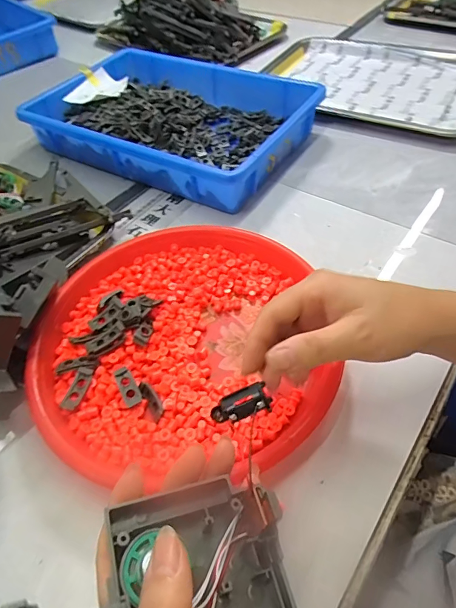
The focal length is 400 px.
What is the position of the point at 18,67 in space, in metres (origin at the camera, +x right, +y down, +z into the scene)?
(-0.425, -0.480, 0.811)

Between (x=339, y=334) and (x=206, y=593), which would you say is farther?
(x=339, y=334)

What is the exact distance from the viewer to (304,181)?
0.506 m

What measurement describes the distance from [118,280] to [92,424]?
0.479 feet

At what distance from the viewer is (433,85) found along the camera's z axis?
2.091 feet

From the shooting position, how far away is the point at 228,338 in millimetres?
359

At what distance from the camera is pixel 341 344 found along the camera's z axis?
217 mm

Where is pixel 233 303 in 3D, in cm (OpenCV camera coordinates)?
(0.5, -0.1, 37.4)

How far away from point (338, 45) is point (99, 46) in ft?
1.608

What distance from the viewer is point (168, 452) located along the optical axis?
0.953 feet

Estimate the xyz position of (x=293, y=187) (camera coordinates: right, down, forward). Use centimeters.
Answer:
(8.1, -14.5, 50.0)

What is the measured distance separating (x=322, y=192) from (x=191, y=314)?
24.5cm

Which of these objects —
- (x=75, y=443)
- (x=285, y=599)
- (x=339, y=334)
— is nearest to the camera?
(x=285, y=599)

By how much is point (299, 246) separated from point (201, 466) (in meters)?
0.295

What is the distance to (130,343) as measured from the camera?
13.47 inches

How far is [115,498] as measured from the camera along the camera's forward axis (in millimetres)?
191

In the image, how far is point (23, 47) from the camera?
0.795 metres

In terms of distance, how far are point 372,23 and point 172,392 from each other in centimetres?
89.0

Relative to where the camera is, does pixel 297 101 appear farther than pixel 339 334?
Yes

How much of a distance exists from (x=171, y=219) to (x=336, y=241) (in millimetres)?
194

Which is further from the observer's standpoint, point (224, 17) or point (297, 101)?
point (224, 17)

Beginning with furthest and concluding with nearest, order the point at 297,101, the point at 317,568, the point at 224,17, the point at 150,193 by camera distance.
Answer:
1. the point at 224,17
2. the point at 297,101
3. the point at 150,193
4. the point at 317,568

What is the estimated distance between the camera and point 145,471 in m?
0.285
